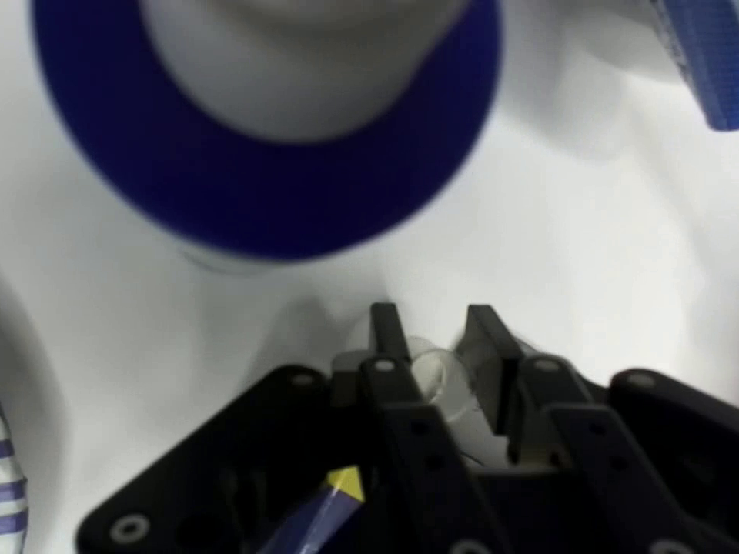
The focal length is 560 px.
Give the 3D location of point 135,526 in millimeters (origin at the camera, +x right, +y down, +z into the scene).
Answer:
(-34, 36, 79)

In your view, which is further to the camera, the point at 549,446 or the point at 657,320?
the point at 657,320

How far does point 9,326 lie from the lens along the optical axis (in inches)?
6.75

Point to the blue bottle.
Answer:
(285, 204)

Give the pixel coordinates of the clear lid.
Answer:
[448,385]

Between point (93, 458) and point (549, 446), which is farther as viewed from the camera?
point (93, 458)

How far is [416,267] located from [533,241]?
0.047 metres

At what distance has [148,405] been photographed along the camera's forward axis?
7.18 inches

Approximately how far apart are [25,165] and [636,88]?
0.224m

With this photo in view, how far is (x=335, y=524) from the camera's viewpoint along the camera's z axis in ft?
0.502

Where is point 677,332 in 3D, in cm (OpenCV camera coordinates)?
(12.2, 2.2, 23.5)

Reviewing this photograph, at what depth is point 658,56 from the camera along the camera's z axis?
0.232 meters

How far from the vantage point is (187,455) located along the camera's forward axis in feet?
0.309

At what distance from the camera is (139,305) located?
0.596 feet

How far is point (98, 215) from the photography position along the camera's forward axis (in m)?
0.178

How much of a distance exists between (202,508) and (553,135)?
0.619ft

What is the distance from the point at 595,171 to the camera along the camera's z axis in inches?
8.87

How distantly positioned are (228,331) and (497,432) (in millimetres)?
94

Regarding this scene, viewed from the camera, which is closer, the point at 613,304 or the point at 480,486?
the point at 480,486
